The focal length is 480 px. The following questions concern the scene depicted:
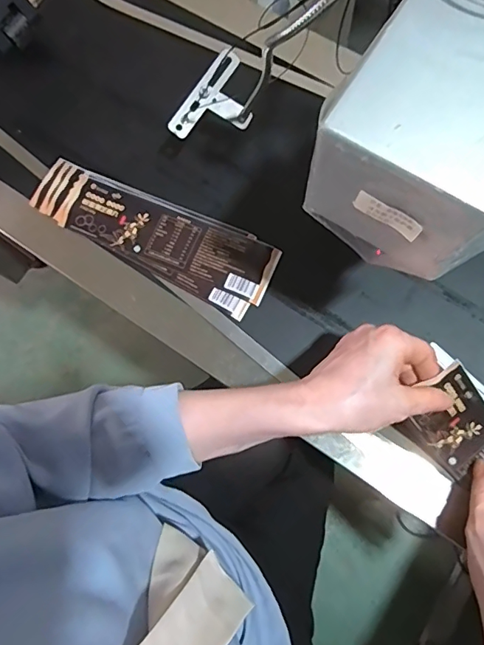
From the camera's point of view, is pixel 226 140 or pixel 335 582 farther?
pixel 335 582

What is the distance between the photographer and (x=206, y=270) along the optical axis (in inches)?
19.26

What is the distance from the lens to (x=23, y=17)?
538 mm

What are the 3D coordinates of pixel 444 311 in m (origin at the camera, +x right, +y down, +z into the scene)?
(0.202, -0.011, 0.474)

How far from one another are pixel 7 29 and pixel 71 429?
1.531 ft

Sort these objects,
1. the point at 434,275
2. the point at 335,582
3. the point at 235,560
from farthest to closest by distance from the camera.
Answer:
the point at 335,582 → the point at 235,560 → the point at 434,275

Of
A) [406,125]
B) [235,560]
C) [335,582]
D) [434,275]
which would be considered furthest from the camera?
[335,582]

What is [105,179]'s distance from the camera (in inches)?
20.54

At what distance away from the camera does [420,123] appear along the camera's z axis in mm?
232

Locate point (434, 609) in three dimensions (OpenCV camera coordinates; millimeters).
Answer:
(397, 594, 982)

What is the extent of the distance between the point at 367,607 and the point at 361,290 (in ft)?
2.789

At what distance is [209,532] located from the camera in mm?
495

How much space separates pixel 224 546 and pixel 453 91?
0.453 m

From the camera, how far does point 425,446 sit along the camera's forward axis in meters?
0.425

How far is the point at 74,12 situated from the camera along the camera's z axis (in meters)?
0.555

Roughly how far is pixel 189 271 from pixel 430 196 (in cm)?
29.6

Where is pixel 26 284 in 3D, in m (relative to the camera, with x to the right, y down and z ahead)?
(-0.543, -0.096, 1.197)

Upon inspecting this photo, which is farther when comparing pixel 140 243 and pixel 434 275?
pixel 140 243

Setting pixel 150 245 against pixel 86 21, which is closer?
pixel 150 245

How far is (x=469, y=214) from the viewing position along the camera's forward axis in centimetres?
22.9

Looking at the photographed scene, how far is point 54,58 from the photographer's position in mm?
559

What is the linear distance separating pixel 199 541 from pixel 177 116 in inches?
16.42

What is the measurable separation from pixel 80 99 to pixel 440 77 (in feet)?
1.485
